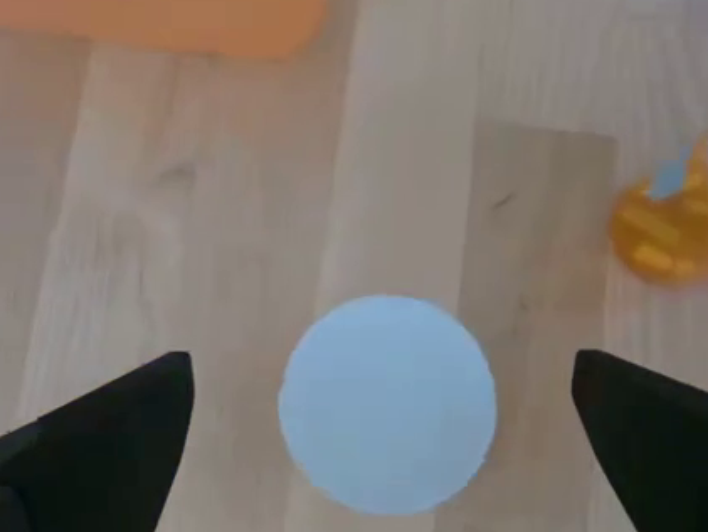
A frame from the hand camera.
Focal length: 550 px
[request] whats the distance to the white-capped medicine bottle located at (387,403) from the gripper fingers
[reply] About 0.005 m.
